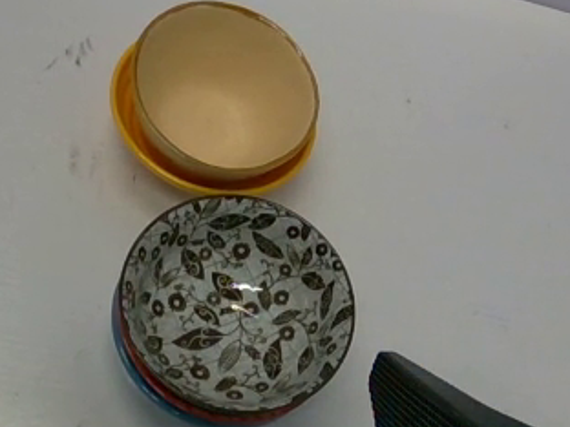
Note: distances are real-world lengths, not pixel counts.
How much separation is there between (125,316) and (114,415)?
8.0 centimetres

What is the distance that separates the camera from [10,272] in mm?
388

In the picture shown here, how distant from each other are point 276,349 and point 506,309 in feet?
0.607

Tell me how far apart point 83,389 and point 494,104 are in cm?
38.1

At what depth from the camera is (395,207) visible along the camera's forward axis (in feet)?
1.642

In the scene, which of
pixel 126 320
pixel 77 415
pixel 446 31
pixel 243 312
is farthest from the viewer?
pixel 446 31

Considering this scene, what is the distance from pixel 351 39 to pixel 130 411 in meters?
0.332

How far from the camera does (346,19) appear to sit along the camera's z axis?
0.572 m

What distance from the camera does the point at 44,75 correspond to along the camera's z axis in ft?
1.508

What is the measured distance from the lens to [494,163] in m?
0.550

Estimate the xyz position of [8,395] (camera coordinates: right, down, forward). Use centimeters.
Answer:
(-14.5, 9.5, 35.6)

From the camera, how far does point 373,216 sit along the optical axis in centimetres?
49.1

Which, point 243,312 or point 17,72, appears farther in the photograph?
point 17,72

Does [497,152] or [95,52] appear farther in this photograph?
[497,152]

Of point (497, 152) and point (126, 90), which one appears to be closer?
point (126, 90)

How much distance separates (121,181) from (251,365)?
14.6cm

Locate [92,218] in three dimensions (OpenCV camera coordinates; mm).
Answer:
(-116, 3, 422)

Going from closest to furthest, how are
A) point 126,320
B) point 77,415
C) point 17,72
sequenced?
point 126,320 < point 77,415 < point 17,72

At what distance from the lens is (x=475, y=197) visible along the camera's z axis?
1.734 ft

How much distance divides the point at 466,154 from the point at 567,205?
0.272 ft

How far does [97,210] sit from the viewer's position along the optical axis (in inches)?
16.75

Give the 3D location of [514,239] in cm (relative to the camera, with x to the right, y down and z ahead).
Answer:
(15.7, 2.0, 52.1)

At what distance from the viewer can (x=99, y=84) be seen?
1.544ft
